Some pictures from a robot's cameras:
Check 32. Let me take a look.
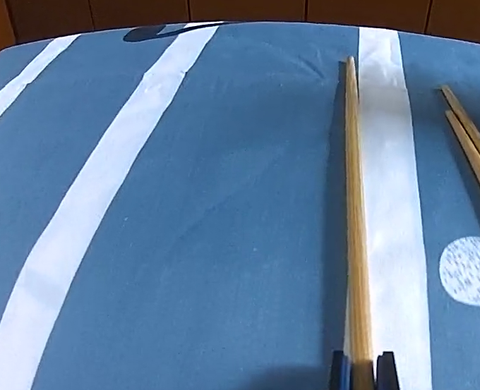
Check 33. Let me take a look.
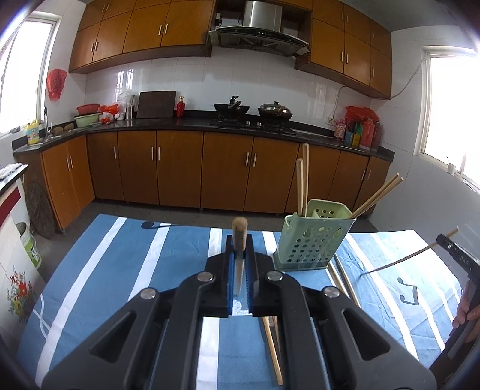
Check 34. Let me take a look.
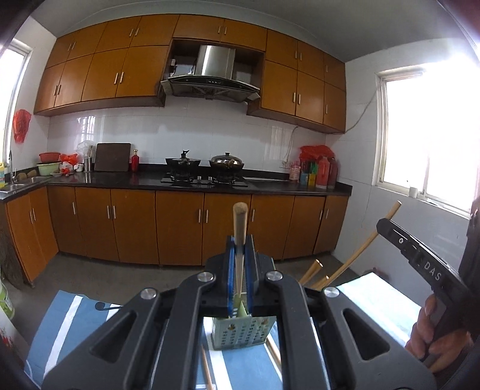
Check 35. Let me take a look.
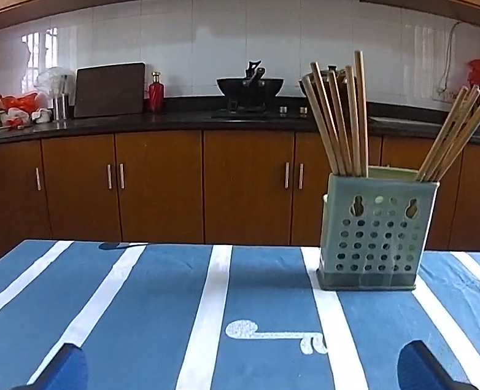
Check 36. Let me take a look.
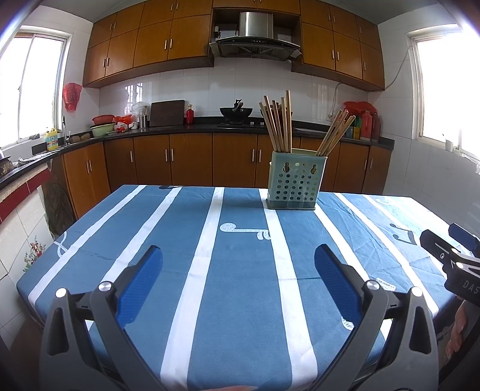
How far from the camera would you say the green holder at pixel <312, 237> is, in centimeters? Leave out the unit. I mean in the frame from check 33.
31.7
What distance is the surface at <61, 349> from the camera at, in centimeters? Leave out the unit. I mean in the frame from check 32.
13.9
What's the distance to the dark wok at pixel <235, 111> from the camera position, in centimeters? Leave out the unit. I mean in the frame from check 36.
154.4
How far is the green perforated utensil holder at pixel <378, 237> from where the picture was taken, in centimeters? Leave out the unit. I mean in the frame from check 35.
42.5
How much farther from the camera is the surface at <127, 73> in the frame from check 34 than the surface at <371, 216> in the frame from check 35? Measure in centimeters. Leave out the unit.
71.1
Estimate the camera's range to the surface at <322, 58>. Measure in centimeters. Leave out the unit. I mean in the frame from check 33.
122.0
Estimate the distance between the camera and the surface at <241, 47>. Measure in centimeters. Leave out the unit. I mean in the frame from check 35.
200.7
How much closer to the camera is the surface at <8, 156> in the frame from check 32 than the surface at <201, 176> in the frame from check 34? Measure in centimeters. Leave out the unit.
135.2
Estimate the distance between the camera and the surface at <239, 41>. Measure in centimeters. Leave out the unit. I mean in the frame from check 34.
130.7
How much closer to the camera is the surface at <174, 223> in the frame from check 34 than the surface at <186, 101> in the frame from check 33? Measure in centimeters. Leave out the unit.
29.7
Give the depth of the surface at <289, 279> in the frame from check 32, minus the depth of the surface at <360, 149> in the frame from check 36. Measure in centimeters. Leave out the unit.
-136.3
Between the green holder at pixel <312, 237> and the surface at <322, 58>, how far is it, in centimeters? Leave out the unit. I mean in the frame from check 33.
173.1
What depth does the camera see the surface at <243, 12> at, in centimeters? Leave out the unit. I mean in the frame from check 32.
134.0
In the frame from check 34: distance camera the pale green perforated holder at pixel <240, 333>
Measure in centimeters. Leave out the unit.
30.4
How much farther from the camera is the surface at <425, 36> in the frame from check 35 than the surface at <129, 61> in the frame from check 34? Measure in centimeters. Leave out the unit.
84.1
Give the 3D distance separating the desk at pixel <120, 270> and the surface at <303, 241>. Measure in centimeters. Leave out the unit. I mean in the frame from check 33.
36.3
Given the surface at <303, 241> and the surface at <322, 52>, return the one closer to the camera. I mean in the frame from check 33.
surface at <303, 241>
